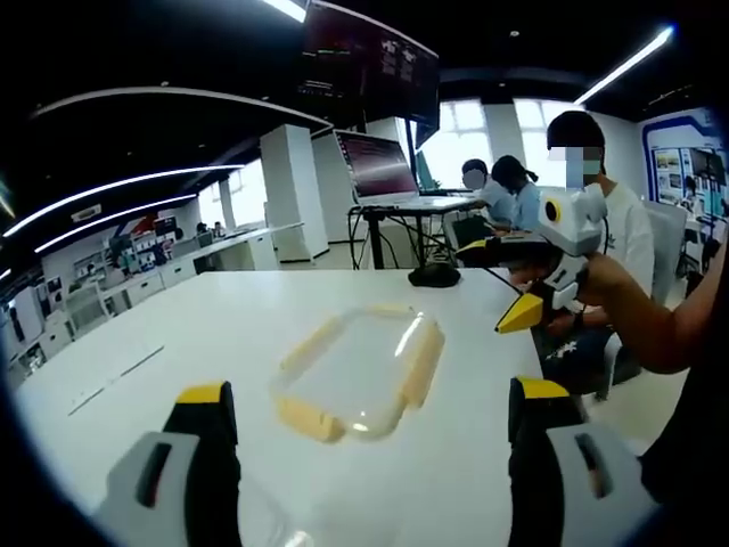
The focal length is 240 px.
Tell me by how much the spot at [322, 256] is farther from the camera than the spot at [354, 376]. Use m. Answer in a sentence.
The depth of the spot at [322, 256] exceeds that of the spot at [354, 376] by 4.04 meters.
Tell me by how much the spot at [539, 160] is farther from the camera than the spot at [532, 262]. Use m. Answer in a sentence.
The depth of the spot at [539, 160] exceeds that of the spot at [532, 262] by 2.98 meters.
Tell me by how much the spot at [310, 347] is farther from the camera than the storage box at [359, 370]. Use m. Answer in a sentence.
The depth of the spot at [310, 347] exceeds that of the storage box at [359, 370] by 0.05 meters.
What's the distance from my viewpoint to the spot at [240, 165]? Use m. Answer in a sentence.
In this image, the depth of the spot at [240, 165] is roughly 4.60 meters.
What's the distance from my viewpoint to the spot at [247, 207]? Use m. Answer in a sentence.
Looking through the camera, the spot at [247, 207] is about 4.84 meters away.
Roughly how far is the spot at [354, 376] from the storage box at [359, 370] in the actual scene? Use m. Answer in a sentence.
The actual distance between the spot at [354, 376] and the storage box at [359, 370] is close to 0.01 meters.
